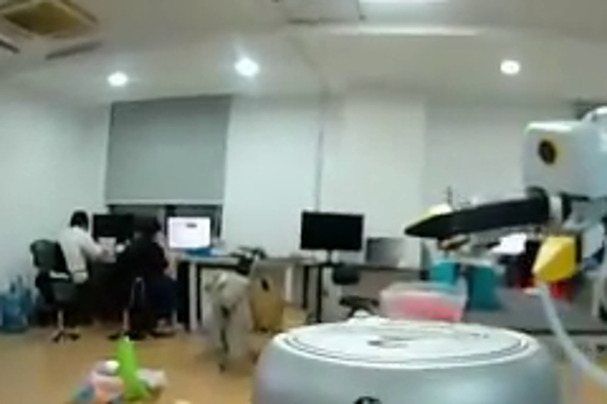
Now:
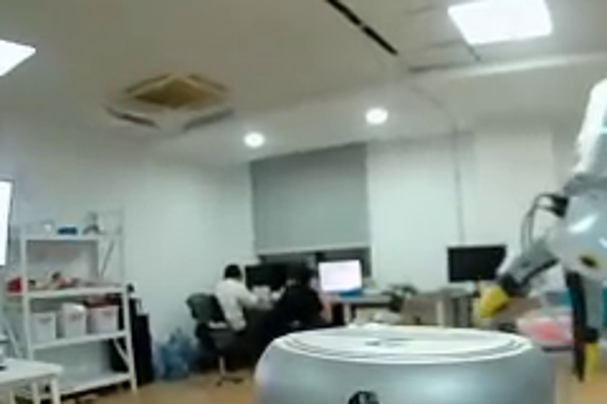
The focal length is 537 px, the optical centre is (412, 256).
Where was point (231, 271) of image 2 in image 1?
[78, 218]
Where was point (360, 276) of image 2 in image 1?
[209, 235]
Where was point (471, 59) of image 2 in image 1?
[356, 16]
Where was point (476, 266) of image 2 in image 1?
[330, 234]
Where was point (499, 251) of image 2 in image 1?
[357, 220]
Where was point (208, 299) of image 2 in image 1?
[52, 246]
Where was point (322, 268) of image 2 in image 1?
[171, 223]
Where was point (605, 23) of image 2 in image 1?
out of view
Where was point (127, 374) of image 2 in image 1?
out of view
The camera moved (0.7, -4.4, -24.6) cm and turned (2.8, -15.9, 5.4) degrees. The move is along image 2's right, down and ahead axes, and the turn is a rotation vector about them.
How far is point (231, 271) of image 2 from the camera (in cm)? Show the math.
Same point in image 1: (78, 218)
Lens distortion: too large to triangulate
Estimated depth ~ 554.3 cm
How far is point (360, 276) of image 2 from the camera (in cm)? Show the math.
Same point in image 1: (209, 235)
Lens distortion: too large to triangulate
Estimated depth ~ 531.4 cm
